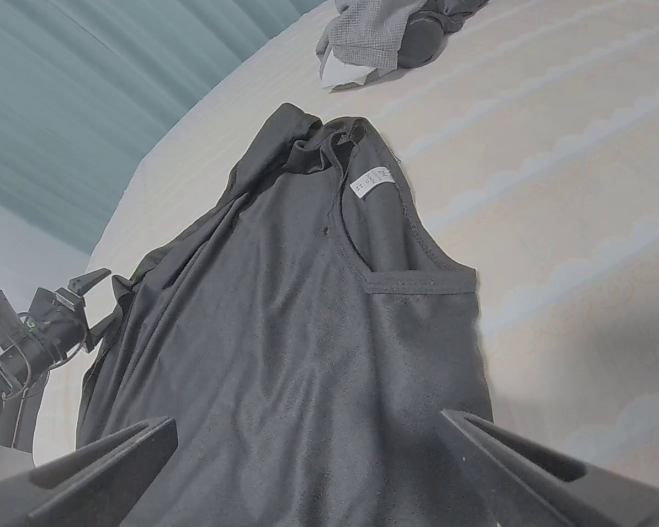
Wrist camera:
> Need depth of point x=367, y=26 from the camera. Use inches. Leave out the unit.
10.1
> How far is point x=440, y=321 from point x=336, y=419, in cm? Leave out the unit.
7.9
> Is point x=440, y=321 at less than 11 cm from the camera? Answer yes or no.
no
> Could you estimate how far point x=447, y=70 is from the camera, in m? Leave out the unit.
0.259
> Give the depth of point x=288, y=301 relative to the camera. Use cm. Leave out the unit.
21.3
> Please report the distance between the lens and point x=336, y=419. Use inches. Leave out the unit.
5.9
